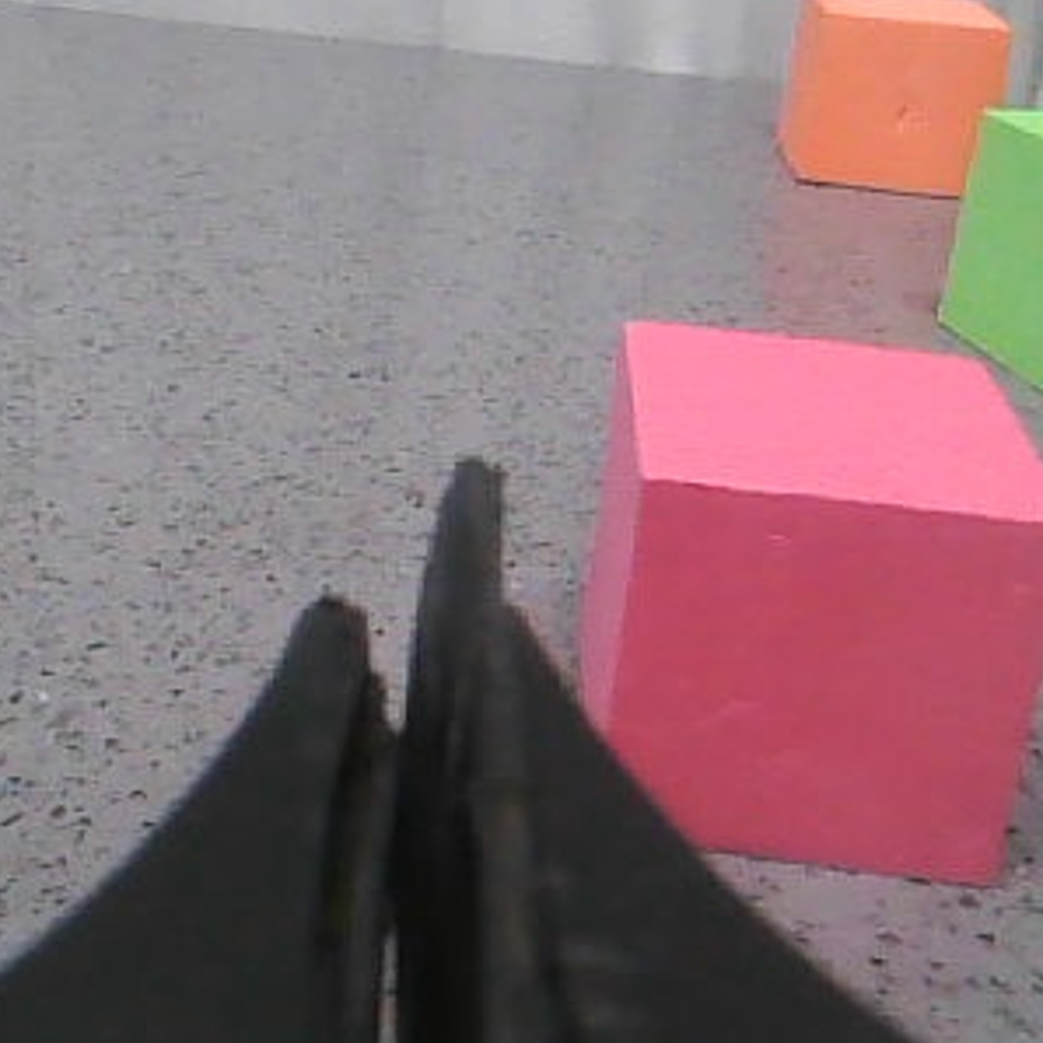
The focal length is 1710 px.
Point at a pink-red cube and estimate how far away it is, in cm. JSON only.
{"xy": [820, 589], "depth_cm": 24.0}
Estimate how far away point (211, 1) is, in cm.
75.5
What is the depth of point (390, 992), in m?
0.11
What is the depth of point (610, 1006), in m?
0.07
